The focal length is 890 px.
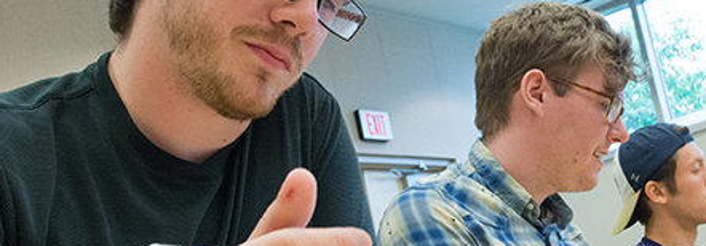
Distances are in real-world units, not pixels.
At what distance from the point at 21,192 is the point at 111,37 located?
169 inches

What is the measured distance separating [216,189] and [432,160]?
549 cm

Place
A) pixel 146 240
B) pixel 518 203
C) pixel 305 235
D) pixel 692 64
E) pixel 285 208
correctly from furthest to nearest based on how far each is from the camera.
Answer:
pixel 692 64 > pixel 518 203 > pixel 146 240 > pixel 285 208 > pixel 305 235

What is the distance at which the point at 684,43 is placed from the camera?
6695 mm

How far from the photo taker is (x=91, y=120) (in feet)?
3.38

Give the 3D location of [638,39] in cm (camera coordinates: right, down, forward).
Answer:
(227, -67, 686)

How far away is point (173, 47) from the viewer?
1036 mm

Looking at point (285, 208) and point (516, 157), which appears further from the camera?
point (516, 157)

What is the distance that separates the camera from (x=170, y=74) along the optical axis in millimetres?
1030

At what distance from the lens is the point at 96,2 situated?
500 centimetres

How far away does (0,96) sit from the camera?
1.01m

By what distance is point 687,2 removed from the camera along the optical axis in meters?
6.64

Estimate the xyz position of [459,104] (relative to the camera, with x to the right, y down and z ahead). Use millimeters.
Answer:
(834, -144, 6912)

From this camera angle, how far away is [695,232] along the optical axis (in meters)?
2.17

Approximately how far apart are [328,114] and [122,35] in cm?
27

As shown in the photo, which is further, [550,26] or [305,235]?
[550,26]

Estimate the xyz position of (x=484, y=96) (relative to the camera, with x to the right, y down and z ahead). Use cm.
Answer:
(27, -6, 183)

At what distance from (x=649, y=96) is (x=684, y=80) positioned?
0.32m

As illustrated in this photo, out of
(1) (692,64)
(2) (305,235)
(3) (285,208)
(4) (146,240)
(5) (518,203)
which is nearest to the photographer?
(2) (305,235)

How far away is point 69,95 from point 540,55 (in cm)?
99

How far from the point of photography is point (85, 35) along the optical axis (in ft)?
16.1

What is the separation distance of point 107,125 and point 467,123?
599 centimetres
